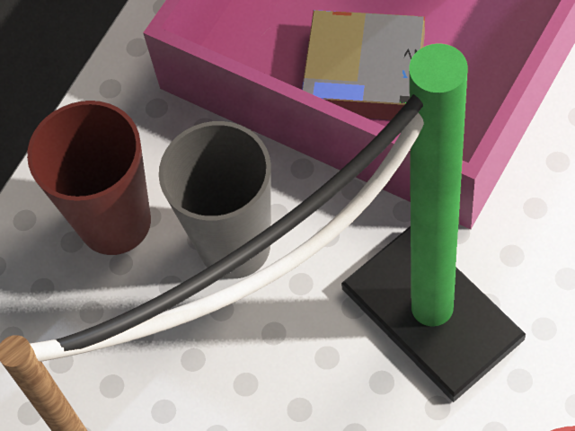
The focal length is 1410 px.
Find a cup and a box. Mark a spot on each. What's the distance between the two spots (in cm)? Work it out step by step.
Cup: at (219, 186), depth ≈ 97.2 cm
Box: at (362, 60), depth ≈ 102.7 cm
Gap in the image plane ≈ 13.8 cm
Depth gap = 102.7 - 97.2 = 5.5 cm
Distance = √(gap in the image plane² + depth gap²) = √(13.8² + 5.5²) = 14.9 cm
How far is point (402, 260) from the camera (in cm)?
96.7
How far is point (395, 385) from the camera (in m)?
0.942
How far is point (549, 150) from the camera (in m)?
1.013
